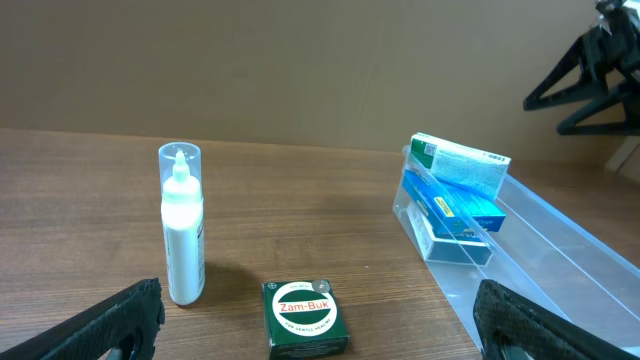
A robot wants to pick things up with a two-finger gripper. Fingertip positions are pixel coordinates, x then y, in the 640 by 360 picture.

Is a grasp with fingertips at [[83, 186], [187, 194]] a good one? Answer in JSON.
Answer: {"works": false, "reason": "slips"}

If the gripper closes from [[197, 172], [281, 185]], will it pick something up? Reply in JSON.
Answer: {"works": false, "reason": "finger_hits_object"}

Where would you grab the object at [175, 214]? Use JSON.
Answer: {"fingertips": [[144, 189], [215, 188]]}

